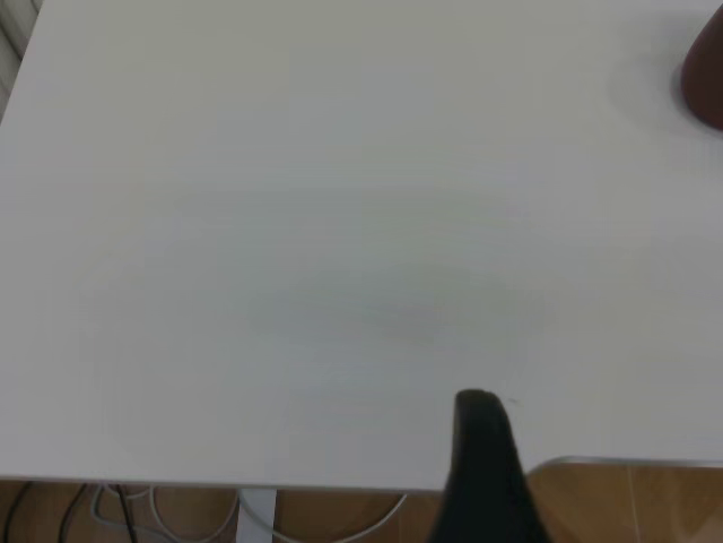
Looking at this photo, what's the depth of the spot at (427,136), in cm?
about 56.9 cm
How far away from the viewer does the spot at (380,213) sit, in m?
about 0.540 m
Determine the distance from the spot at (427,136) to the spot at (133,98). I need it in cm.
about 25.2 cm
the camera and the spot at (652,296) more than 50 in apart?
no
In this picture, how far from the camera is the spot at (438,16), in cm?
about 62.3 cm
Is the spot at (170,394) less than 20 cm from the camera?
no
